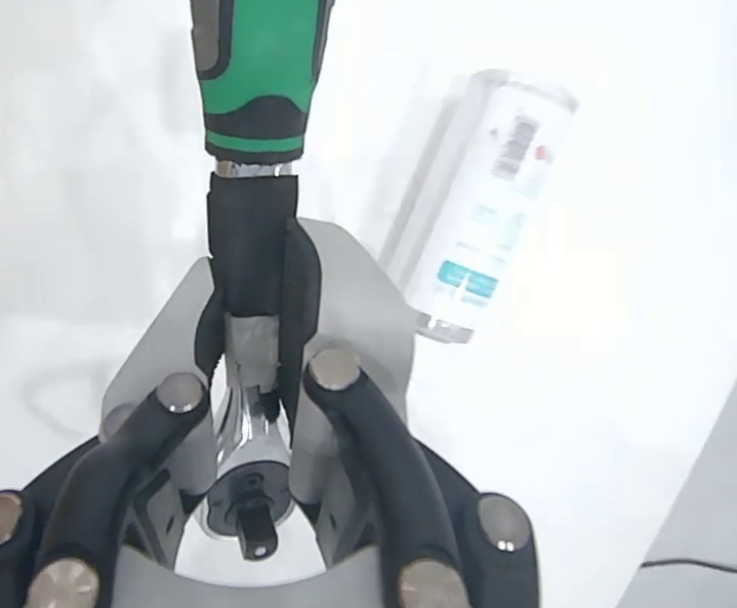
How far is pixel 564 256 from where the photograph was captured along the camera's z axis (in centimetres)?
22.7

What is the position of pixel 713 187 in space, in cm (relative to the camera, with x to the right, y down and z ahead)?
(14.4, -4.8, 22.7)

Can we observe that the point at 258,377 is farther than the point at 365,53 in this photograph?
No

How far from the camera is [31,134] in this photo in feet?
0.613

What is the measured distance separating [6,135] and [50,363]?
107 millimetres

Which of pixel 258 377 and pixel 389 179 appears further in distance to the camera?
pixel 389 179

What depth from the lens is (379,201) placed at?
213 mm

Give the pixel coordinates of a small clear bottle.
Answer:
[484, 196]

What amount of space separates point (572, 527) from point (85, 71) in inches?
11.83

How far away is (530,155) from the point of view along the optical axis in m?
0.176

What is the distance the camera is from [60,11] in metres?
0.175

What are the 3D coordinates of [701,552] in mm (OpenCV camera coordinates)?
(567, 427, 999)

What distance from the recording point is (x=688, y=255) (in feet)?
0.766

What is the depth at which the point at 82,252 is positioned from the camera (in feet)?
0.667

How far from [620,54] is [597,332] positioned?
11.7cm

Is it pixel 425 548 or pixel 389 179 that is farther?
pixel 389 179

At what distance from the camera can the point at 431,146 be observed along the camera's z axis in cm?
20.9

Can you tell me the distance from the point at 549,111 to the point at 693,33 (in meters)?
0.093
